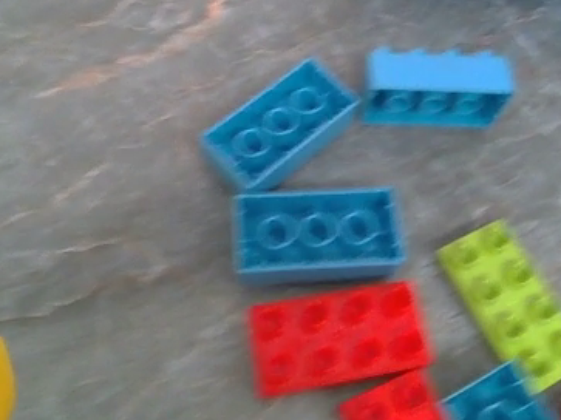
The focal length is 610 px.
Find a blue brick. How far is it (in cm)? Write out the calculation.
Position in the image: (309, 235)
Edge pixels: (234, 239), (401, 232)
Span in the image = sqrt((401 - 234)^2 + (239 - 232)^2) = 167 px
True span: about 6.5 cm
Depth = focal length * true span / span in the image = 610 * 6.5 / 167 = 23.7 cm
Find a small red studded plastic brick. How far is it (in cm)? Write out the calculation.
Position in the image: (319, 340)
Edge pixels: (252, 352), (421, 323)
Span in the image = sqrt((421 - 252)^2 + (352 - 323)^2) = 171 px
True span: about 6.3 cm
Depth = focal length * true span / span in the image = 610 * 6.3 / 171 = 22.5 cm
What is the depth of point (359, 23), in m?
0.316
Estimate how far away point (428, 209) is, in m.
0.268
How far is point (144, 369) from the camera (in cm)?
22.9
